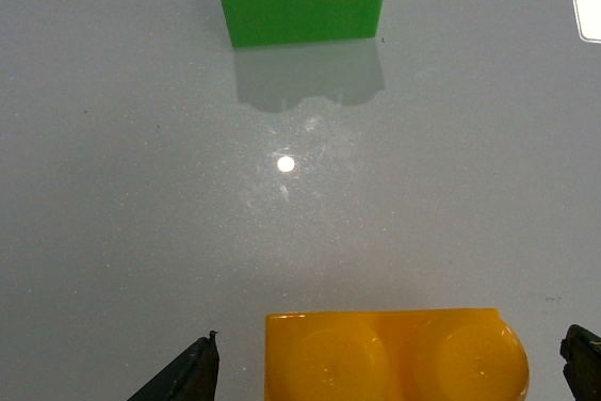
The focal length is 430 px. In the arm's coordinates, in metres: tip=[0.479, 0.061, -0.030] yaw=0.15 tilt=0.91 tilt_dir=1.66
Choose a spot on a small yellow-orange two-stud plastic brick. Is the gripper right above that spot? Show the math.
Small yellow-orange two-stud plastic brick: at (394, 377)
Spot straight below the gripper: (378, 330)
Offset right in the image ≈ 0.004 m
Offset up in the image ≈ -0.011 m
Image right, in the arm's axes = (cos(yaw), sin(yaw)) = (cos(0.15), sin(0.15)) = (0.989, 0.149)
Image up, in the arm's axes = (-sin(yaw), cos(yaw)) = (-0.149, 0.989)
Move = offset right · image right + offset up · image up = 0.004 · (0.989, 0.149) + (-0.011) · (-0.149, 0.989) = (0.006, -0.010) m
Goal = tip + move = (0.479, 0.061) + (0.006, -0.010) = (0.485, 0.051) m
Distance to move = √(0.006² + (-0.010)²) = 0.012 m
Lined up (within 0.02 m)? 0.012 < 0.02, so yes
